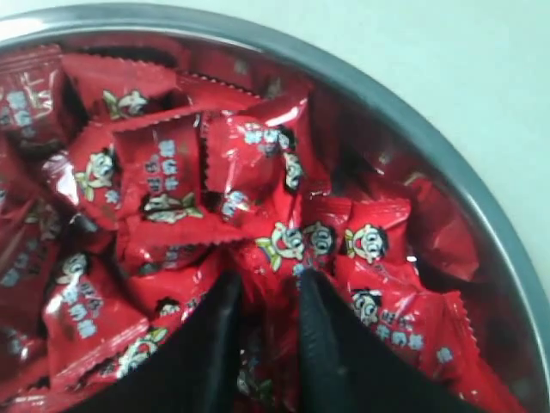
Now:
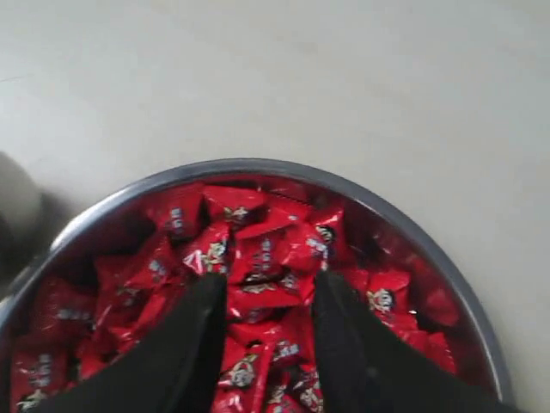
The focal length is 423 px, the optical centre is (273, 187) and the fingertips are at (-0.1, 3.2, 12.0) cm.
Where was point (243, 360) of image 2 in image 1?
[145, 338]
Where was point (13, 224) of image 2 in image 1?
out of view
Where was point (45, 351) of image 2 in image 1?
out of view
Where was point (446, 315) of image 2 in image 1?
[465, 265]
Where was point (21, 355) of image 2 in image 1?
out of view
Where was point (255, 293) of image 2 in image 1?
[168, 223]
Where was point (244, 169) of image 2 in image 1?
[132, 24]
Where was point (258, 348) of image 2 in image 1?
[171, 312]
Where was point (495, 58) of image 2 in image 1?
out of view
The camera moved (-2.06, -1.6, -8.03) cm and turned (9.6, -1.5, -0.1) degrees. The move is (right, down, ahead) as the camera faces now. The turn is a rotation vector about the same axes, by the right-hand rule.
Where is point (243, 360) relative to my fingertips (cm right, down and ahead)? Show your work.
Same point in image 1: (145, 338)
Lens distortion: small
With the camera's turn undone = (145, 338) rotated by (-9.6, 1.5, 0.1) degrees = (147, 422)
Shift in x = 147 - 243 = -96 px
Pixels from centre = 147 - 273 = -126 px
Depth = (focal length × move right - pixels from centre × move ahead) / shift = (423 × (-2.06) - (-126) × (-8.03)) / (-96) = (-871.38 - 1011.78) / (-96) = -1883.16 / (-96) = 19.6 cm
Right of the camera = (x - centre x) × depth / focal length = (243 - 273) × 19.6 / 423 = -1.4 cm
Down from the camera = (y - centre y) × depth / focal length = (360 - 187) × 19.6 / 423 = 8.0 cm
Offset = (right, down, depth) - fingertips = (-1.4, 8.0, 19.6) - (-0.1, 3.2, 12.0) = (-1.3, 4.8, 7.6) cm
Between the fingers? no
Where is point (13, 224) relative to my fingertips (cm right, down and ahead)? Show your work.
Same point in image 1: out of view, so can't triangulate
Depth ≈ 18.5 cm
Right of the camera = (x - centre x) × depth / focal length = (13 - 273) × 18.5 / 423 = -11.4 cm
Down from the camera = (y - centre y) × depth / focal length = (224 - 187) × 18.5 / 423 = 1.6 cm
Offset = (right, down, depth) - fingertips = (-11.4, 1.6, 18.5) - (-0.1, 3.2, 12.0) = (-11.3, -1.6, 6.5) cm
Between the fingers? no
